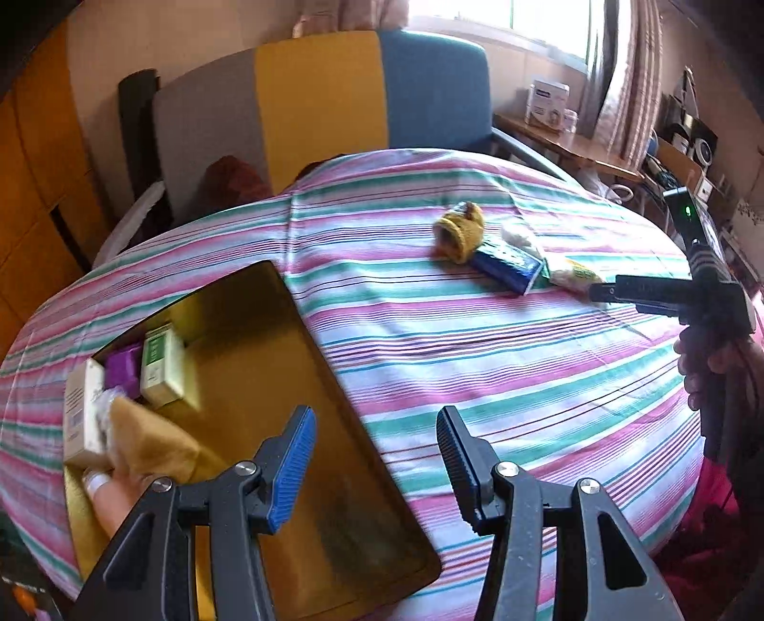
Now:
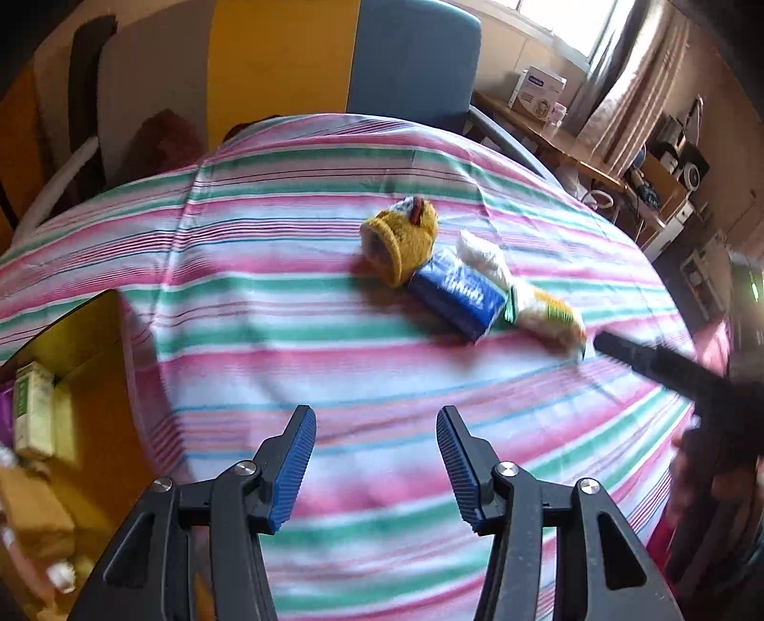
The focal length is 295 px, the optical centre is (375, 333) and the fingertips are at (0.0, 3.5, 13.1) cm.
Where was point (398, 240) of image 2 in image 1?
[460, 230]
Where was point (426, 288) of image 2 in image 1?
[483, 259]
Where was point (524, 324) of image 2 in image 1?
[558, 281]
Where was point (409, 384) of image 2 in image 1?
[482, 321]
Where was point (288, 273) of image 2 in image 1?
[385, 259]
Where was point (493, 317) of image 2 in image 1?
[533, 275]
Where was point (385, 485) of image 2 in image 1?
[477, 382]
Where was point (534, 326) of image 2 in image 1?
[565, 282]
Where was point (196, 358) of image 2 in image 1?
[329, 312]
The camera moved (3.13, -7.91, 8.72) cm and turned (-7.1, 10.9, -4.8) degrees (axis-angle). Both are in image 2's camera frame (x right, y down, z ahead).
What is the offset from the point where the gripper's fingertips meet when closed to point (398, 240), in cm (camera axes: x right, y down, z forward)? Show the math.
Same point in image 1: (460, 230)
Lens distortion: too large to triangulate
Estimated depth ≈ 22.8 cm
Right of the camera ≈ 1.8 cm
Down from the camera ≈ -7.5 cm
From the fingertips = (right, down, depth) − fingertips = (1.8, -7.5, 22.8) − (0.0, 3.5, 13.1) = (1.8, -11.0, 9.7) cm
Between the fingers? no
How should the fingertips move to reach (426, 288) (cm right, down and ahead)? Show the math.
Same point in image 1: (483, 259)
Lens distortion: too large to triangulate
Estimated depth ≈ 23.3 cm
Right of the camera ≈ 4.1 cm
Down from the camera ≈ -3.7 cm
From the fingertips = (right, down, depth) − fingertips = (4.1, -3.7, 23.3) − (0.0, 3.5, 13.1) = (4.1, -7.2, 10.2) cm
Between the fingers? no
